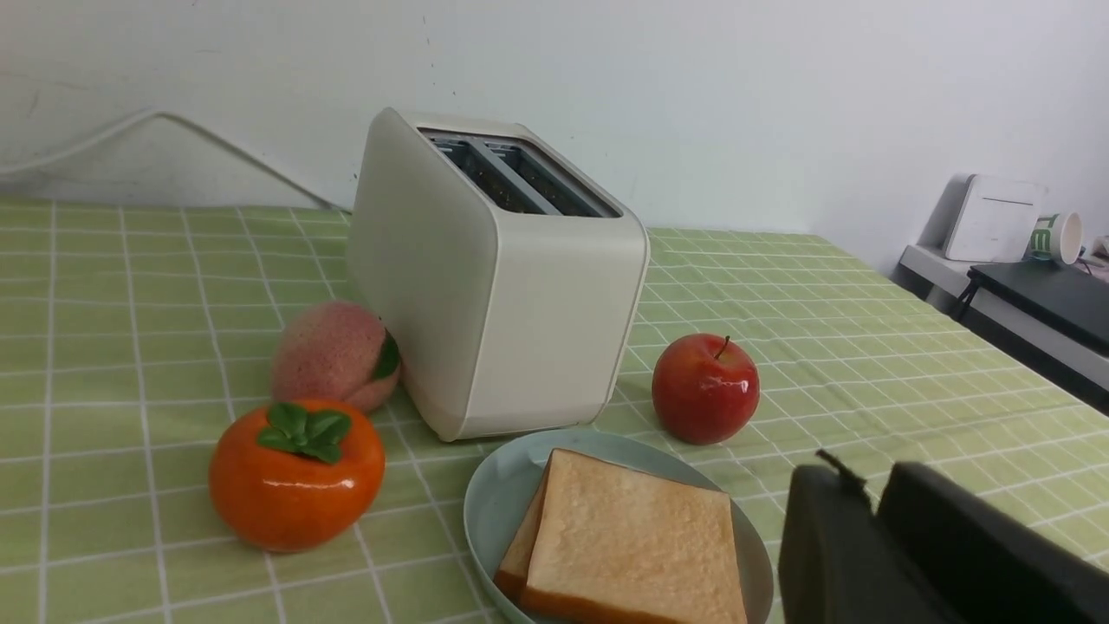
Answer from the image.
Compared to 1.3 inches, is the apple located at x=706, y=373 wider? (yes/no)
yes
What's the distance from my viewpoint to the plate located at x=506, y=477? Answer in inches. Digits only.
19.4
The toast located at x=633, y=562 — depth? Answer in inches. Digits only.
16.3
